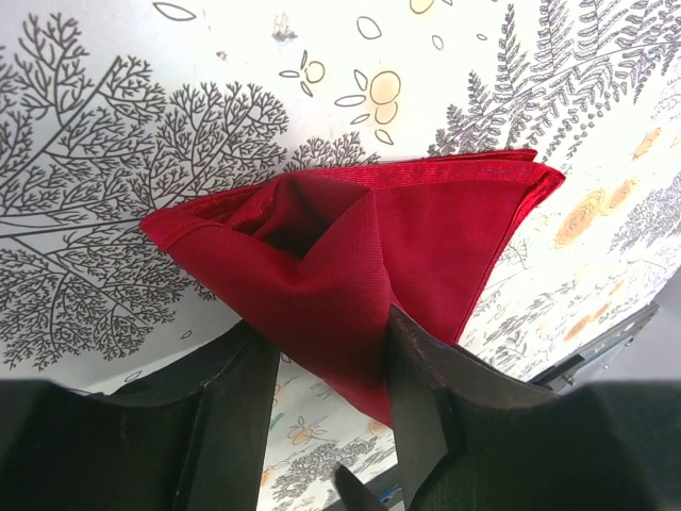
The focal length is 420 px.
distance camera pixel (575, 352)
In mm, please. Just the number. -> 502
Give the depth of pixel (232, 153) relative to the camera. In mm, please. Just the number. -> 107
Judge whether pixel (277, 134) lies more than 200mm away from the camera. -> No.
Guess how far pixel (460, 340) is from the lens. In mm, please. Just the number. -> 268
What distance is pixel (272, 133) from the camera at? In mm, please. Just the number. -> 109
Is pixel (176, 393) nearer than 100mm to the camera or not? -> Yes.
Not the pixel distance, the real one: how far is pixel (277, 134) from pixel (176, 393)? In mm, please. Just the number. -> 70
